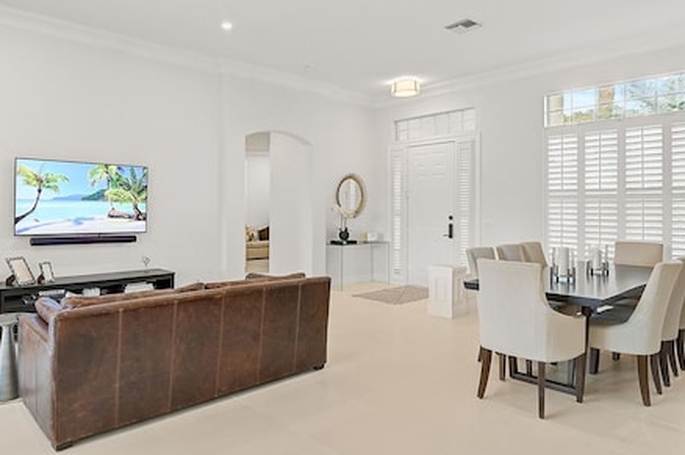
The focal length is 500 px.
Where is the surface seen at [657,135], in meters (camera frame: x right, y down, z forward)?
(3.52, -1.06, 5.97)

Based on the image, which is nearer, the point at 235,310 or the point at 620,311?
the point at 235,310

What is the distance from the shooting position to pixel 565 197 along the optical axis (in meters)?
6.64

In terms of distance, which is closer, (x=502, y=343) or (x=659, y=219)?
(x=502, y=343)

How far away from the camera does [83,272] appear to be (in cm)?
517

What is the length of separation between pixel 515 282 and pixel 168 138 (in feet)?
14.3

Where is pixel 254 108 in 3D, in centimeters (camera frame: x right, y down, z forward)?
(-125, -167, 682)

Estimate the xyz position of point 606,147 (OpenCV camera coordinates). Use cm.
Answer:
(315, -98, 633)

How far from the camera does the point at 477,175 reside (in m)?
7.44

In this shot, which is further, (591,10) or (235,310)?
(591,10)

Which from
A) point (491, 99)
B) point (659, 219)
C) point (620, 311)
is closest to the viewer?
point (620, 311)

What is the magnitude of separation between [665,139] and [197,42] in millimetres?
5409

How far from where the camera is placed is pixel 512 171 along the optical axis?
7.09 meters

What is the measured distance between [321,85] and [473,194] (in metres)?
2.82

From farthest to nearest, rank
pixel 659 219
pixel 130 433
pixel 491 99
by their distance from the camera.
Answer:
pixel 491 99 > pixel 659 219 > pixel 130 433

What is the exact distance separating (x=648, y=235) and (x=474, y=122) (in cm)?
265

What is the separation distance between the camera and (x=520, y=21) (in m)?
5.26

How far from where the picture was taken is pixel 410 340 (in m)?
5.00

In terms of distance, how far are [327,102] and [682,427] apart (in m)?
6.13

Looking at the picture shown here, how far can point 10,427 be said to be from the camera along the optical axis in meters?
2.79

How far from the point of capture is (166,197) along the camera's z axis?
19.3 feet

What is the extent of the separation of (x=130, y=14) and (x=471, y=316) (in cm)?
504

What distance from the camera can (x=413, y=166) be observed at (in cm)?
830
